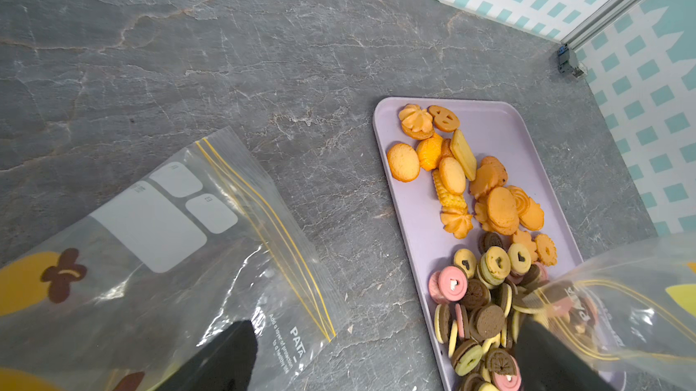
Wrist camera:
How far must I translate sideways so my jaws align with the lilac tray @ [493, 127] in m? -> 0.167 m right.
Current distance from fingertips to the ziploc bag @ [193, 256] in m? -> 0.119 m.
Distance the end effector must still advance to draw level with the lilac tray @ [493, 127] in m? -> 0.345 m.
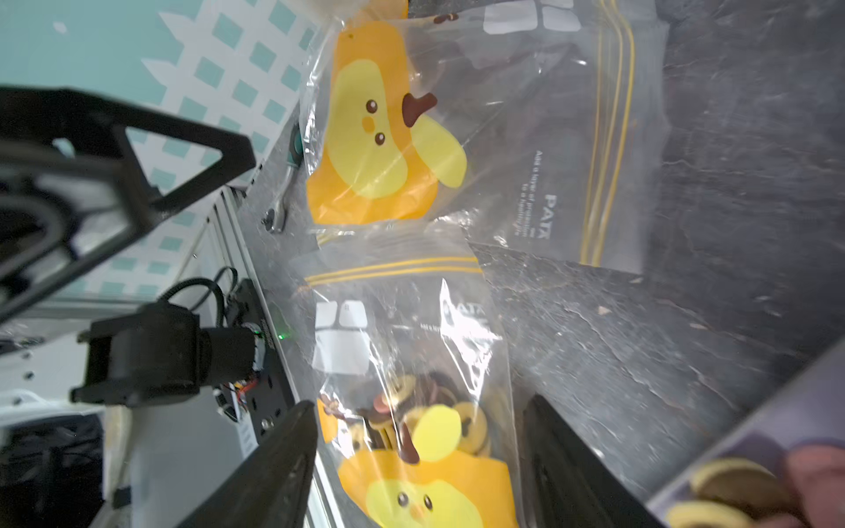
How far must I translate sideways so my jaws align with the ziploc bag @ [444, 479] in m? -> 0.016 m right.
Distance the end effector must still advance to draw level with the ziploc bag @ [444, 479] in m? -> 0.035 m.
